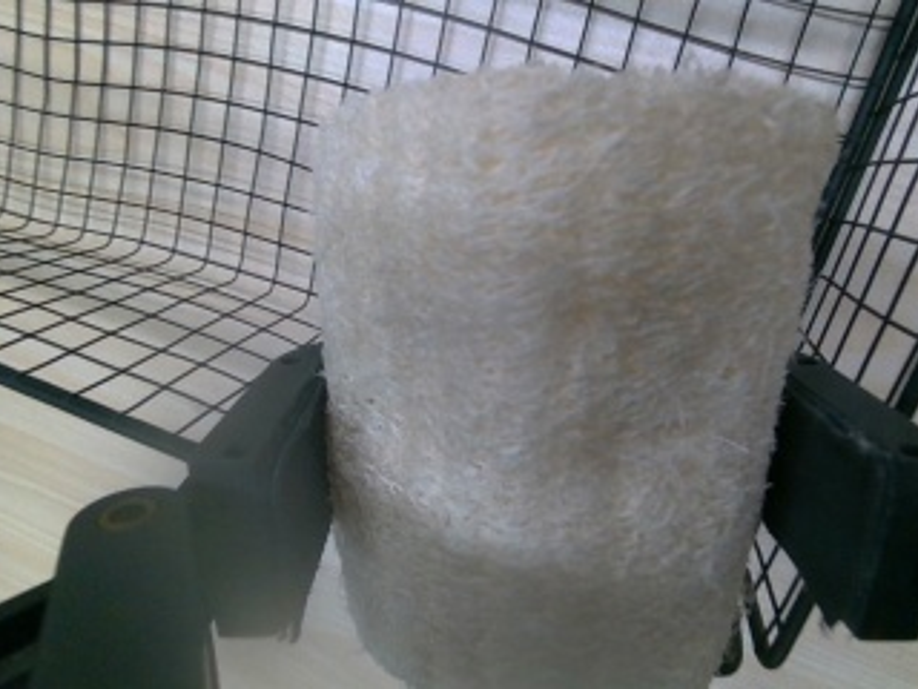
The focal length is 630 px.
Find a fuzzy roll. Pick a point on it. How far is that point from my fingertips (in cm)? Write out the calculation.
Where the fingertips would meet: pixel (533, 380), depth ≈ 11.2 cm
Fuzzy roll: pixel (552, 374), depth ≈ 6.2 cm
Ahead = object depth - fingertip depth = 6.2 - 11.2 = -5.0 cm
Right of the fingertips ≈ -0.2 cm
Down from the fingertips ≈ -0.4 cm
Total distance = sqrt(ahead^2 + right^2 + down^2) = sqrt((-5.0)^2 + (-0.2)^2 + (-0.4)^2) = 5.0 cm
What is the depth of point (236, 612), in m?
0.07
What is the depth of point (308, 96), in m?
0.19
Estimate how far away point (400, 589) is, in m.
0.08
